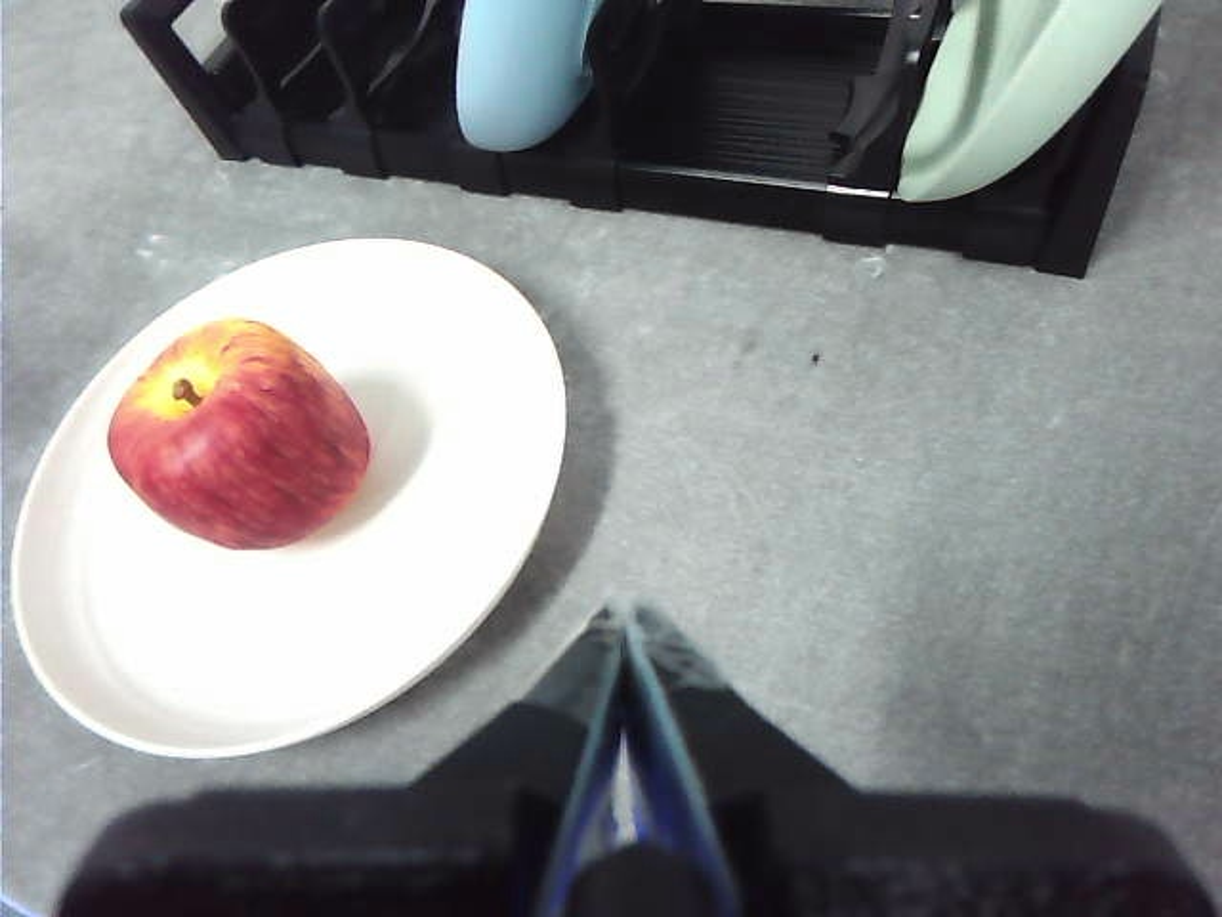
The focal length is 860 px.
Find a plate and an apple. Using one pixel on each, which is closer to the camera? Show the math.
Plate: at (188, 648), depth ≈ 29.1 cm
Apple: at (235, 438), depth ≈ 25.6 cm
Compare the depths: 25.6 < 29.1
Closer: apple
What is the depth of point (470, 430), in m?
0.315
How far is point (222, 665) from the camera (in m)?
0.286
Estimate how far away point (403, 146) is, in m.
0.388
